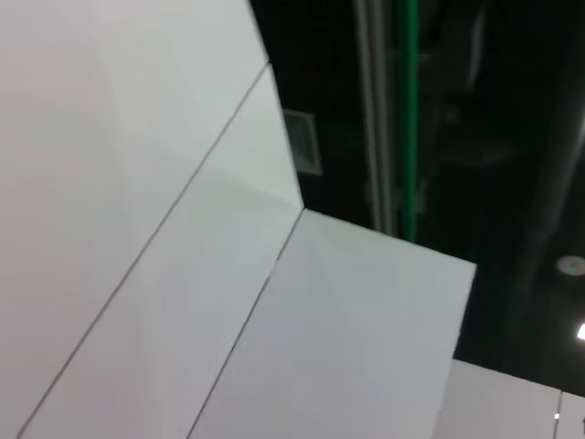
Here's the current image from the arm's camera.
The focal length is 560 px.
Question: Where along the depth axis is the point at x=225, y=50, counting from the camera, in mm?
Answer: Around 820 millimeters

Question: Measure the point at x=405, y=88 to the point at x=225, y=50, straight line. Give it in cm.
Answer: Around 173.7 centimeters

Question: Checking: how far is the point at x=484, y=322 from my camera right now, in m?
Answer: Around 4.090 meters

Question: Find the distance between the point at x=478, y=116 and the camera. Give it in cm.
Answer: Around 274.0 centimeters

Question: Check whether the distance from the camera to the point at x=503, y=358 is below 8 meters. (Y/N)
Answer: Y

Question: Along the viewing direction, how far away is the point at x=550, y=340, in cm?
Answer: Around 402.3 centimeters

